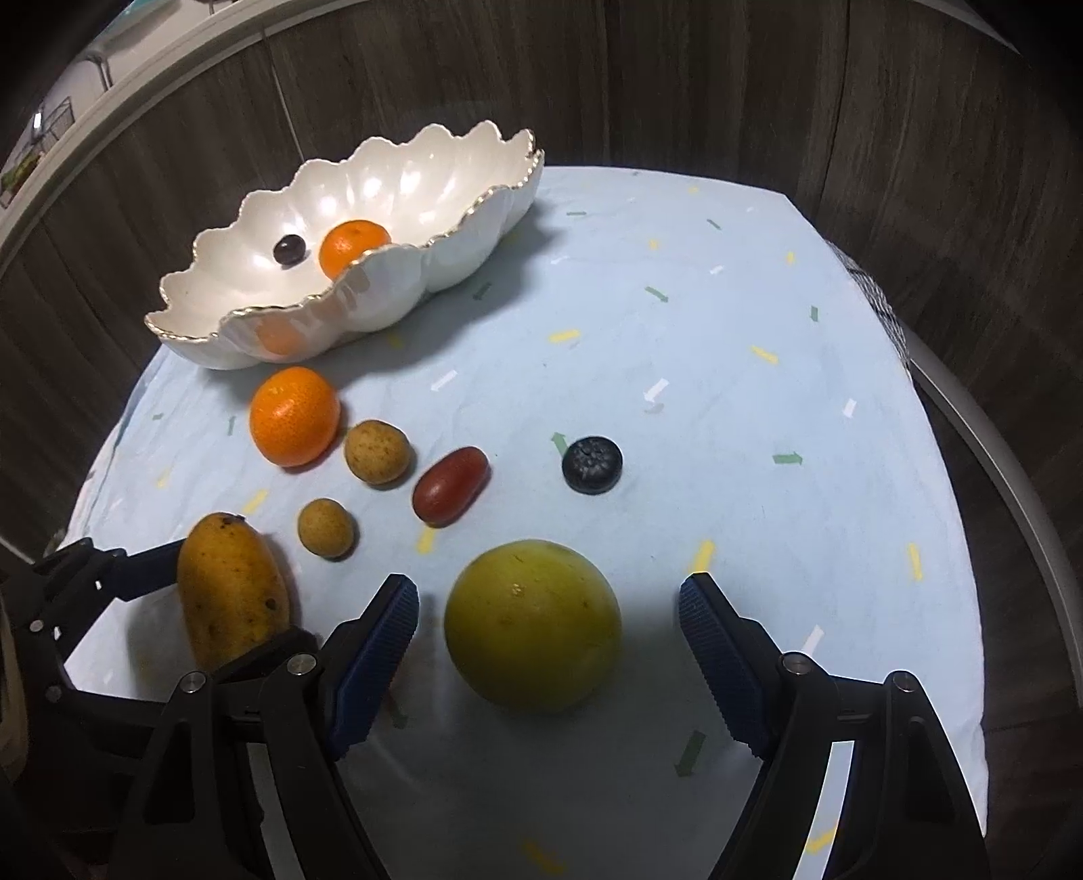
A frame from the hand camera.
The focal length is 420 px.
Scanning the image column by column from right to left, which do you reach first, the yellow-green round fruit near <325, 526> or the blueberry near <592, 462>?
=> the blueberry
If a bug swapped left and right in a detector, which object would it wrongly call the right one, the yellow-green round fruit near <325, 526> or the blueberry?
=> the yellow-green round fruit
